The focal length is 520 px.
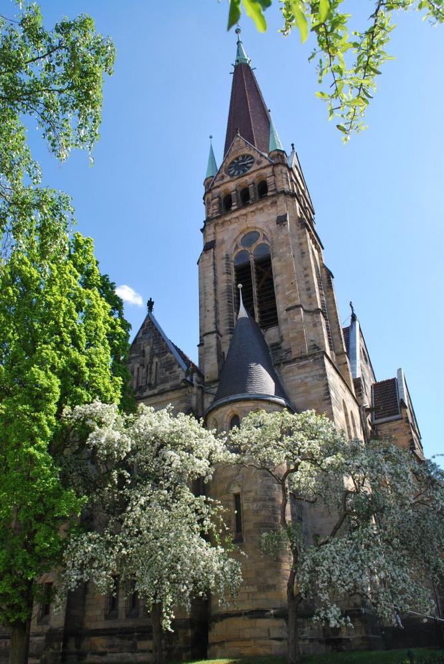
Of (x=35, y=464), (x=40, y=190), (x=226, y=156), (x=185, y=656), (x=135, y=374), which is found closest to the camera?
(x=40, y=190)

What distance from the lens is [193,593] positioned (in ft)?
54.5

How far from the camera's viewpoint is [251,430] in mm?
14398

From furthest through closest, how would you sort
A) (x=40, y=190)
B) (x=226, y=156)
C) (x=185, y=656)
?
(x=226, y=156)
(x=185, y=656)
(x=40, y=190)

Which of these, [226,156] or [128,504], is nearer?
[128,504]

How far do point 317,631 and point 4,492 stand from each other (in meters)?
9.89

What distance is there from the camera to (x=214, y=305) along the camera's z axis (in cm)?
2688

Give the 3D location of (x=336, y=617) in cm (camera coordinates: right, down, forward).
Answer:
(258, 645, 1173)

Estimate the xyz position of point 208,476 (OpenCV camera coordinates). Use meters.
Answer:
(-0.36, 3.93, 14.16)

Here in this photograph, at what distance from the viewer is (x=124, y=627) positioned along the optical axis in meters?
17.9

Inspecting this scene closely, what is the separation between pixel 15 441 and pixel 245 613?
8319mm

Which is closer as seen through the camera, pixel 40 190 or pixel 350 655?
pixel 40 190

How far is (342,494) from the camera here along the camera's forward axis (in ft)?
44.2

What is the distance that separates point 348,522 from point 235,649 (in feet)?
16.8

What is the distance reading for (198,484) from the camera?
19.8 meters

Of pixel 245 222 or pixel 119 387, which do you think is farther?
pixel 245 222

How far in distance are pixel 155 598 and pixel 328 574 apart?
14.8 ft

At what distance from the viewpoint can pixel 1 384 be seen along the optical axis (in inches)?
569

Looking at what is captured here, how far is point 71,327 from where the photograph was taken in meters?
15.9

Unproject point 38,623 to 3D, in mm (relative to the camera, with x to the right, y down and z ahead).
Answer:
(-6728, 10650, 19016)

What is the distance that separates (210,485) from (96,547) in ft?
22.3

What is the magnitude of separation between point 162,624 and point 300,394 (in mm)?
10852

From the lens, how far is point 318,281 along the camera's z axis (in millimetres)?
26859
